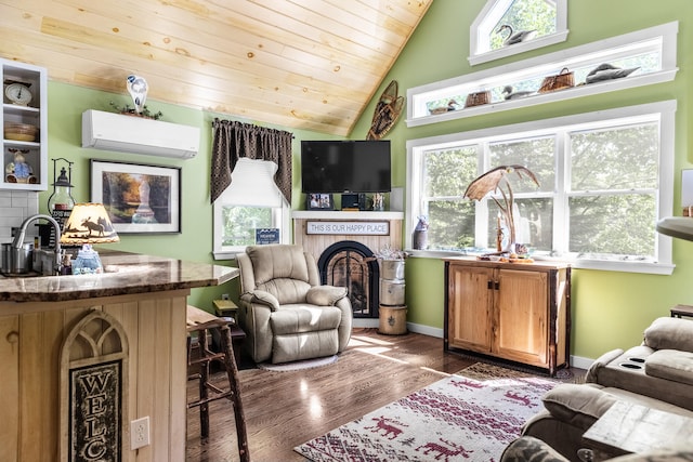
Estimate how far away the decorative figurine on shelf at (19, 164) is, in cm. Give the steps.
Opposite edges: (20, 149), (20, 183)
True span ~ 25.7 cm
Span in pixels = 183 - 149 = 34 px
Focal length ~ 460 px
Distance from the camera = focal length * true span / span in pixels = 460 * 25.7 / 34 = 347.7 cm
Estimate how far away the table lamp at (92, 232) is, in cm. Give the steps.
Opposite edges: (89, 202), (89, 274)
True span ~ 33.5 cm
Span in pixels = 274 - 202 = 72 px
Distance from the camera = focal length * true span / span in pixels = 460 * 33.5 / 72 = 214.0 cm
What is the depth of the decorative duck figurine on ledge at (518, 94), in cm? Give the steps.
Opposite edges: (502, 93), (534, 93)
True span ~ 32.1 cm
Span in pixels = 534 - 502 = 32 px
Distance from the camera = focal length * true span / span in pixels = 460 * 32.1 / 32 = 461.4 cm
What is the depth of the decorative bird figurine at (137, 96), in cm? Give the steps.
Opposite edges: (128, 75), (142, 113)
True span ~ 35.3 cm
Span in pixels = sqrt((142 - 128)**2 + (113 - 75)**2) = 40 px
Distance from the camera = focal length * true span / span in pixels = 460 * 35.3 / 40 = 405.9 cm
